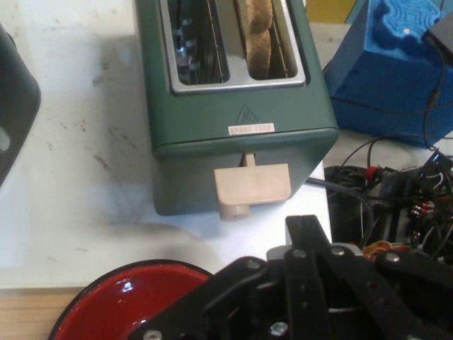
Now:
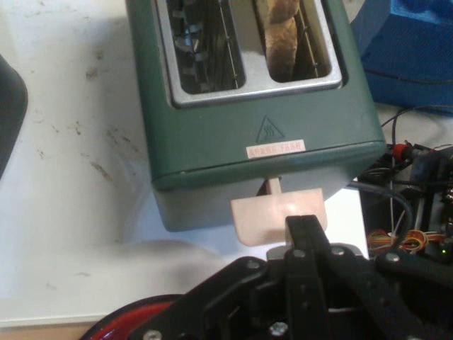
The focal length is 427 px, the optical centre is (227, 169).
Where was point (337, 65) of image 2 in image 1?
[302, 69]
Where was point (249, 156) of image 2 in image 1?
[230, 134]
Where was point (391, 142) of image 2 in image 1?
[366, 166]
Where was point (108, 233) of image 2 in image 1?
[106, 216]
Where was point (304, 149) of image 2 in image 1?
[273, 130]
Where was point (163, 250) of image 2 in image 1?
[153, 232]
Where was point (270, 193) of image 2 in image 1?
[246, 165]
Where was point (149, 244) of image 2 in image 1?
[142, 226]
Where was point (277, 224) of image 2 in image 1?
[250, 189]
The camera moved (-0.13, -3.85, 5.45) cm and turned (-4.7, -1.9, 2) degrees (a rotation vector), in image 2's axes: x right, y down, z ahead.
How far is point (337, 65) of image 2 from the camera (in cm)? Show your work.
Match in image 1: (302, 69)
Lens distortion: small
With the camera's turn undone = (302, 69) rotated by (4.7, 1.9, -2) degrees = (314, 28)
Disparity in y = 28 - 65 = -37 px
Pixels from centre = 28 - 169 = -141 px
Depth = (focal length × move down - pixels from centre × move ahead) / disparity = (427 × (-3.85) - (-141) × 5.45) / (-37) = (-1643.95 - (-768.45)) / (-37) = -875.5 / (-37) = 23.7 cm
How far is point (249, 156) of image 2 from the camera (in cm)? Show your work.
Match in image 1: (230, 134)
Lens distortion: small
With the camera's turn undone = (230, 134) rotated by (4.7, 1.9, -2) degrees = (242, 98)
Disparity in y = 98 - 156 = -58 px
Pixels from centre = 98 - 169 = -71 px
Depth = (focal length × move down - pixels from centre × move ahead) / disparity = (427 × (-3.85) - (-71) × 5.45) / (-58) = (-1643.95 - (-386.95)) / (-58) = -1257 / (-58) = 21.7 cm
